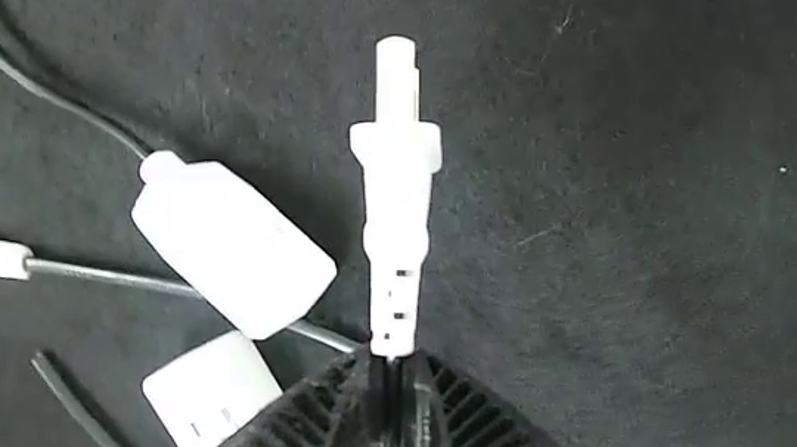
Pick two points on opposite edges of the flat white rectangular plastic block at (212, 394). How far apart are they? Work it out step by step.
Physical size ≈ 3.6 cm
Opposite edges: (164, 425), (263, 362)
Size in the image = sqrt((263 - 164)^2 + (425 - 362)^2) = 117 px
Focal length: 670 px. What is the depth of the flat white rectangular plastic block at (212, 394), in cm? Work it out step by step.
Depth = focal length * physical size / size in the image = 670 * 3.6 / 117 = 20.6 cm
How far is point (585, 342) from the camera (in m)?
0.18
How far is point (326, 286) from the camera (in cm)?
19.1
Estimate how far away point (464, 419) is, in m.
0.11
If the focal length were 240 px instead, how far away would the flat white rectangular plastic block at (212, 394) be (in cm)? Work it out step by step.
Depth = focal length * physical size / size in the image = 240 * 3.6 / 117 = 7.4 cm
